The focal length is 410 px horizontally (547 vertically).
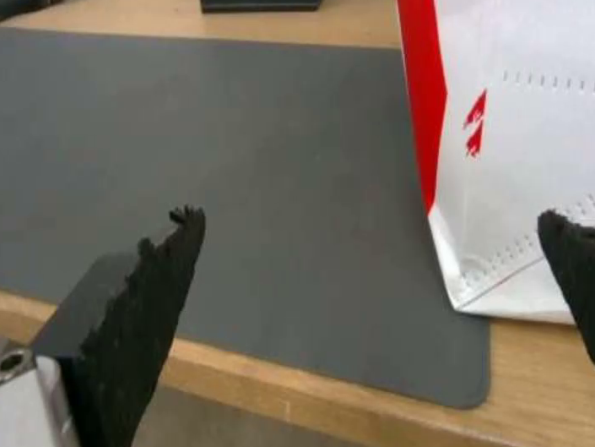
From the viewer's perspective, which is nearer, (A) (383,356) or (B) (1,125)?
(A) (383,356)

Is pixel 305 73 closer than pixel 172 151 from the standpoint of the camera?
No

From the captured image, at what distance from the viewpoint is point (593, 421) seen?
0.580ft

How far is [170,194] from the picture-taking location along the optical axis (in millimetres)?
339

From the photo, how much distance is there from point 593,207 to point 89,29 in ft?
2.460

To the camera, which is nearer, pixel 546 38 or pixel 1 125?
pixel 546 38

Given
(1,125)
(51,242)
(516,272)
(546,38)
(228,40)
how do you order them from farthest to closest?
(228,40)
(1,125)
(51,242)
(516,272)
(546,38)

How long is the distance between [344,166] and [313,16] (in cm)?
38.3

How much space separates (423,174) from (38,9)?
2.950ft

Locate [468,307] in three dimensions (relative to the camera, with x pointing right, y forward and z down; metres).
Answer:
(0.095, 0.219, 0.035)

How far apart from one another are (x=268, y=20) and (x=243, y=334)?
1.681 feet

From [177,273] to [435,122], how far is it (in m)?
0.151

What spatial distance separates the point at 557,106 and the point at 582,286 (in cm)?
8.8

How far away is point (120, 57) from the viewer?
0.590 meters

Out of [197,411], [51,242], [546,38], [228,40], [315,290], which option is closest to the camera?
[546,38]

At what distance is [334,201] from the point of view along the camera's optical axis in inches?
12.11

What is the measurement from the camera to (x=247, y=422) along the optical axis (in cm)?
109.3

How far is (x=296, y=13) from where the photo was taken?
68.2 centimetres

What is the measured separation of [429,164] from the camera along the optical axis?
22.7 cm

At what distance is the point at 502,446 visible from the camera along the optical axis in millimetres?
177

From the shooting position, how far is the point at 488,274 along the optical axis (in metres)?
0.208

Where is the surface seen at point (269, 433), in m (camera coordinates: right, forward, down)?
(-0.067, 1.060, 0.402)

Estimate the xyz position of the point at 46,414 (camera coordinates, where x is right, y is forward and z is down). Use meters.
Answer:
(-0.038, 0.068, 0.022)
